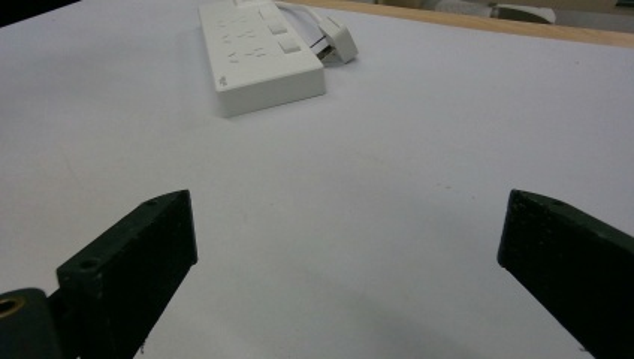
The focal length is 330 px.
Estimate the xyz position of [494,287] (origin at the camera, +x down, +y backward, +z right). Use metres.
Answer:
(0.049, -0.145, 0.080)

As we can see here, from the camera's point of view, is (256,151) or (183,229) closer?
(183,229)

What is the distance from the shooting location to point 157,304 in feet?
0.250

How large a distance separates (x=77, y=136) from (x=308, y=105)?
0.185 m

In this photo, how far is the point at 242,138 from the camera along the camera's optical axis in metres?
0.236

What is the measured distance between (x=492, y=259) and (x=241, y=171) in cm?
15.1

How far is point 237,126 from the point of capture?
24.8 cm

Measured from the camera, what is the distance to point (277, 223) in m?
0.181

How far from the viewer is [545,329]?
13.1cm

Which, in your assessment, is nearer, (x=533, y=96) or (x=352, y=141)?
(x=352, y=141)

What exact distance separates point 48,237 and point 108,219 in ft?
0.107

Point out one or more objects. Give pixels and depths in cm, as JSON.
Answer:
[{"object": "strip", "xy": [257, 51], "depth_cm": 28.0}]

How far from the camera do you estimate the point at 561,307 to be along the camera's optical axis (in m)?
0.073

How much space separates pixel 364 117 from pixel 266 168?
0.085 meters

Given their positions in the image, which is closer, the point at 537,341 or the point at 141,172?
the point at 537,341

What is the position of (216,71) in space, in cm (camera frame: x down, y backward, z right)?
(-8.7, -26.1, -8.1)

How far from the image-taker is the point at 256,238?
17.4 centimetres

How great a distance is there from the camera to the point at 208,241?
0.575 feet
